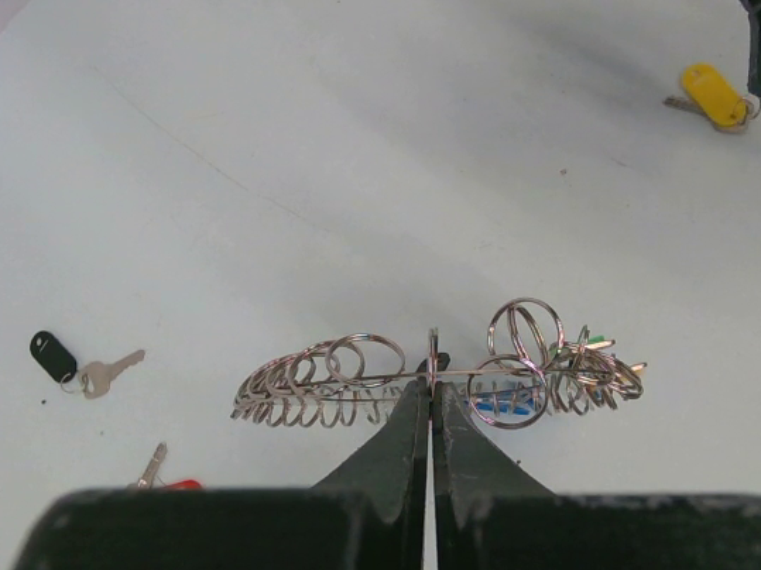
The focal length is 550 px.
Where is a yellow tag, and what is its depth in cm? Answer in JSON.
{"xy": [703, 83], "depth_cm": 35.4}
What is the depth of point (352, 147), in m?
0.393
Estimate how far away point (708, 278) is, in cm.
33.6
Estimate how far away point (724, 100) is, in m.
0.349
